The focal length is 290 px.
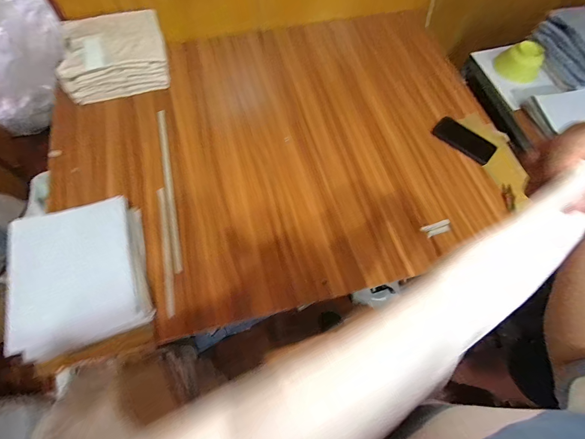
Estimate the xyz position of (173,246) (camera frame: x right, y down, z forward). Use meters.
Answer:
(-0.275, 0.062, 0.651)

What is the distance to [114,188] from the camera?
0.70m

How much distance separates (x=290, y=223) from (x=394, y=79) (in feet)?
1.94

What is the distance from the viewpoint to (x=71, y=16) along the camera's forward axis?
80.2 centimetres

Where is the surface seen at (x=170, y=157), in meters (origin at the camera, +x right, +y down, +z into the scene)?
(-0.322, -0.163, 0.754)

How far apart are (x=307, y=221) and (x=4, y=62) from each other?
6.475 ft

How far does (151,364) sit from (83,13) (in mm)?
985

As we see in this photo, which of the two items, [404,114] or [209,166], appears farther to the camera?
[404,114]

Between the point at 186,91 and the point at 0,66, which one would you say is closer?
the point at 186,91

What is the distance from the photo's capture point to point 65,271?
0.54m

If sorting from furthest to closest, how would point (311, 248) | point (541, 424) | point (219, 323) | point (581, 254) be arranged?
point (311, 248)
point (219, 323)
point (581, 254)
point (541, 424)

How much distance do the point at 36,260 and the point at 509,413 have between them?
741 mm

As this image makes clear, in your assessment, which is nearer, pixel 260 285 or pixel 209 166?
pixel 260 285

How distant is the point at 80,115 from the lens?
802 mm

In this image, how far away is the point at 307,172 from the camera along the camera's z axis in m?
0.76

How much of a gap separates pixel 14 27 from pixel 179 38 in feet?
3.97

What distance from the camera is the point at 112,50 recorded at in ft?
2.48

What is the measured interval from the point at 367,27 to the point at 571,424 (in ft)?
3.71

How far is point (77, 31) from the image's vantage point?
0.78m

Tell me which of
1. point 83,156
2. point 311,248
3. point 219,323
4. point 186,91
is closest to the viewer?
point 219,323

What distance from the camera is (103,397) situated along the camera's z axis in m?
0.72

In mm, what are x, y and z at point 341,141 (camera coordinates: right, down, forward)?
(134, -214, 806)

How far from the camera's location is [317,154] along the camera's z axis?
784 millimetres
